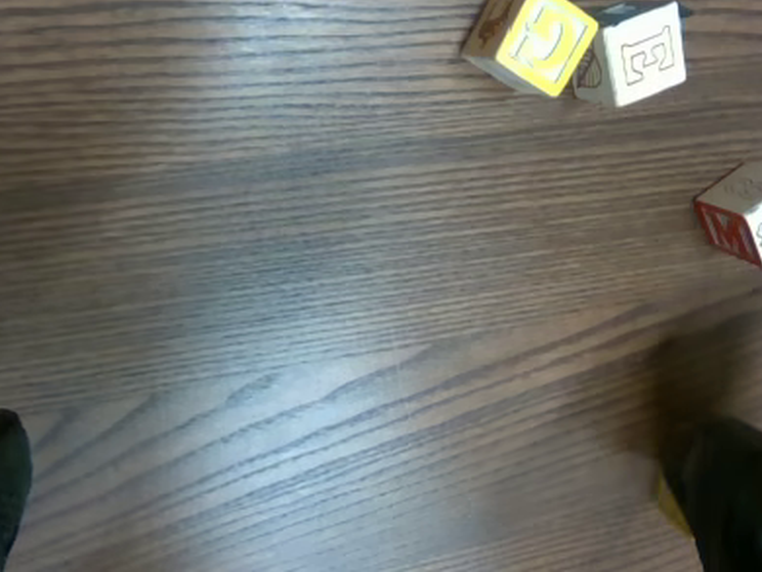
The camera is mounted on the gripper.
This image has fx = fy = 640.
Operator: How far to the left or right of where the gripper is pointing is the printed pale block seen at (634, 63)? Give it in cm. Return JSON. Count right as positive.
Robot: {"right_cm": 10}
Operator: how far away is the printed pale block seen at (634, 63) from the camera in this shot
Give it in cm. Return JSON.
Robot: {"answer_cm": 23}
